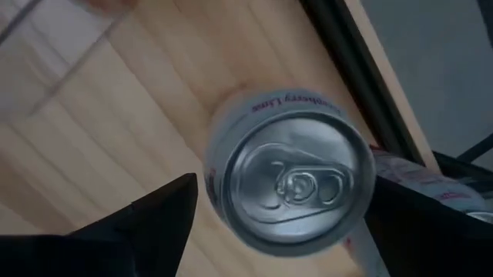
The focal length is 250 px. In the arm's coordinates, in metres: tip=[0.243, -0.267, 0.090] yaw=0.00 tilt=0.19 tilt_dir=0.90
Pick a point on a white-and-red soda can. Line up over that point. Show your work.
White-and-red soda can: at (289, 180)
Going straight down, the gripper lands at: (273, 182)
Gap right in the picture ~ 0.000 m
Gap up in the picture ~ 0.010 m
Picture right, in the arm's axes = (cos(yaw), sin(yaw)) = (cos(0.00), sin(0.00)) = (1.000, 0.000)
Picture up, in the arm's axes = (-sin(yaw), cos(yaw)) = (0.000, 1.000)
Move = gap right * picture right + gap up * picture up = 0.000 * (1.000, 0.000) + 0.010 * (0.000, 1.000) = (0.000, 0.010) m
Goal = tip + move = (0.243, -0.267) + (0.000, 0.010) = (0.243, -0.257) m
Length of the move = sqrt(0.000**2 + 0.010**2) = 0.010 m
Lined up before the move (within 0.02 m)? 0.010 < 0.02, so yes
